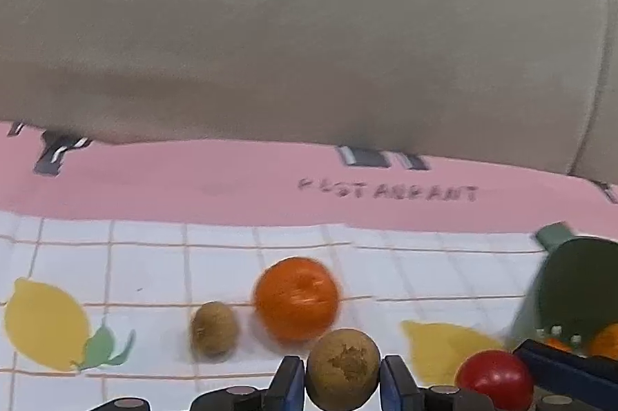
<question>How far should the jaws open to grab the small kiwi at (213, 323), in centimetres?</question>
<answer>About 2.5 centimetres, judging by the image.</answer>
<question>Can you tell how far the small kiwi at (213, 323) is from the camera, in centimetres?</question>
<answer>About 25.8 centimetres from the camera.</answer>
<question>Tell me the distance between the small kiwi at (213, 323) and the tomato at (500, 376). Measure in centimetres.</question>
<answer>I'd say 15.2 centimetres.</answer>
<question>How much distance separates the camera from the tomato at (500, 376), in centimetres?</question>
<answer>It's 16.9 centimetres away.</answer>
